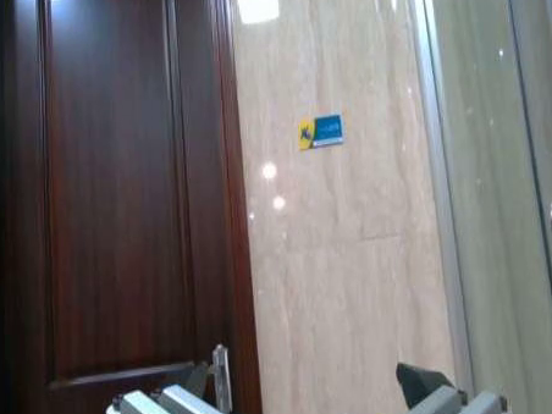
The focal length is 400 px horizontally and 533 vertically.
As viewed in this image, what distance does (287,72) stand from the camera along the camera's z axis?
3.610ft

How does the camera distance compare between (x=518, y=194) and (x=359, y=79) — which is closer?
(x=518, y=194)

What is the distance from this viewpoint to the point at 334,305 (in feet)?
3.260

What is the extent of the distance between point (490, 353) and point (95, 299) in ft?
3.393

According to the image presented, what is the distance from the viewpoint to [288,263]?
1017mm

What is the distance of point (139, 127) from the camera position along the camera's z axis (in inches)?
46.86

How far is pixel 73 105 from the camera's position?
1212 mm

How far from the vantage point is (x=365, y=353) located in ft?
3.185

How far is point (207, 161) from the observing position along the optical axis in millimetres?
1161

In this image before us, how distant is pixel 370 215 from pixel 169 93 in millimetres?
645

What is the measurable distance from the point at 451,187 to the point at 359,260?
0.267m

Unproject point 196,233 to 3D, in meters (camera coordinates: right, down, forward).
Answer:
(-0.225, 0.057, 1.130)

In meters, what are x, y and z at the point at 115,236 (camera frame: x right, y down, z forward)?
(-0.458, 0.063, 1.142)

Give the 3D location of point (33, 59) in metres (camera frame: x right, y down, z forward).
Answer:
(-0.736, -0.335, 1.240)

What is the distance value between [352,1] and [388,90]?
216 millimetres

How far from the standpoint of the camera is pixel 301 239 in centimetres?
102.6

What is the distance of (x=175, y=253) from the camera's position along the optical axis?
112.5 cm

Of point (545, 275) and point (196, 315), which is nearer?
point (545, 275)

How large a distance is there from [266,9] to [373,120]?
375 millimetres

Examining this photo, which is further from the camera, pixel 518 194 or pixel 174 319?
pixel 174 319

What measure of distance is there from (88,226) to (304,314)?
25.63 inches
